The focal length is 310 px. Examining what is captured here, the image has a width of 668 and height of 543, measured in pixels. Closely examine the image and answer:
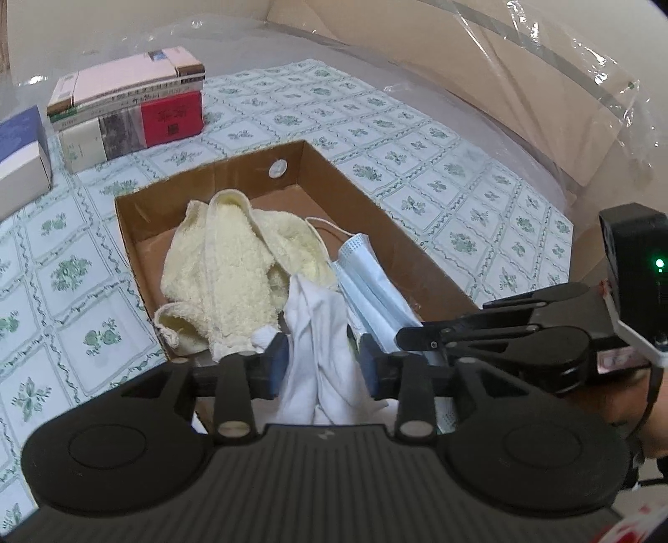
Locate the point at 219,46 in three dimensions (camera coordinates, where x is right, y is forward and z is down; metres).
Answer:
(-0.340, 0.777, -0.698)

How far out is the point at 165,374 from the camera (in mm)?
82

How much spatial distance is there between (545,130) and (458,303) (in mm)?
928

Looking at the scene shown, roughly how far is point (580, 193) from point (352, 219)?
3.211 feet

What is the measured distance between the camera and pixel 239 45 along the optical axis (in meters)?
0.807

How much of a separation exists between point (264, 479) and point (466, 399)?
5.5cm

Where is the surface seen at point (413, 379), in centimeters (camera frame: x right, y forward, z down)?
(2.5, 8.4, 3.3)

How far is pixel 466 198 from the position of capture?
0.492 m

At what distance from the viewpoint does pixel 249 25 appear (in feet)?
3.524

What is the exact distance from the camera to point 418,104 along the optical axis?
29.15 inches

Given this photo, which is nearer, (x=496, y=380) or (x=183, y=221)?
(x=496, y=380)

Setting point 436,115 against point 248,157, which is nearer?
point 248,157

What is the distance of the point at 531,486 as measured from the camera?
1.41 inches

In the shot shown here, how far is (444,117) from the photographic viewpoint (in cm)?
72.8

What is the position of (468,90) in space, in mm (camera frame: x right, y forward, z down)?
(488, 875, -601)

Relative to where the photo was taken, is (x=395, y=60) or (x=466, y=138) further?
(x=395, y=60)

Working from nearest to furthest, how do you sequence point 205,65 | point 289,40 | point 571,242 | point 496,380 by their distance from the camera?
point 496,380
point 571,242
point 205,65
point 289,40

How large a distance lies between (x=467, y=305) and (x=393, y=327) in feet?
0.220

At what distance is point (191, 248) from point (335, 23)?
4.219 feet

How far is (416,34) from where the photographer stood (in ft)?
2.867

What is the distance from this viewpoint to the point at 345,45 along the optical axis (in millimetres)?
1047

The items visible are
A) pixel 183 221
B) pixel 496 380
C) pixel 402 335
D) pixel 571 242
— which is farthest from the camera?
pixel 571 242

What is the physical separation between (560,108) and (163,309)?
3.718 ft
